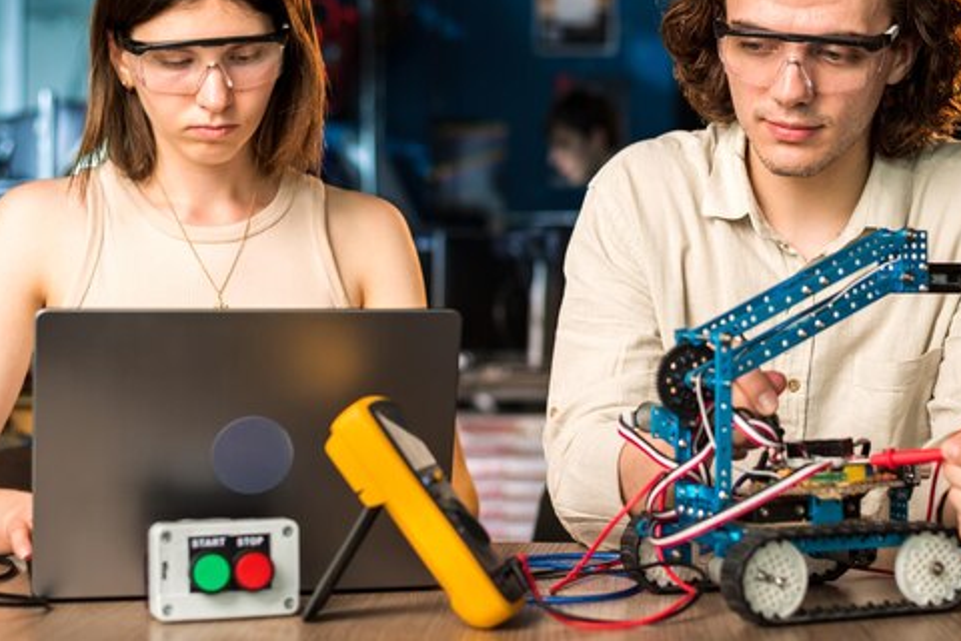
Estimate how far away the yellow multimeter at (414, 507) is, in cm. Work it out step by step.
Endpoints: (352, 402), (511, 619)
Actual size ≈ 21.2 cm
Size in pixels = √((511 − 352)² + (619 − 402)²) = 269 px
Focal length ≈ 1600 px
Depth = focal length × actual size ÷ size in pixels = 1600 × 21.2 ÷ 269 = 126.1 cm
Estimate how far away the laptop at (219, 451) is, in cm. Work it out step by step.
Endpoints: (32, 449), (454, 449)
Actual size ≈ 35.0 cm
Size in pixels = 454 − 32 = 422 px
Depth = focal length × actual size ÷ size in pixels = 1600 × 35.0 ÷ 422 = 132.7 cm
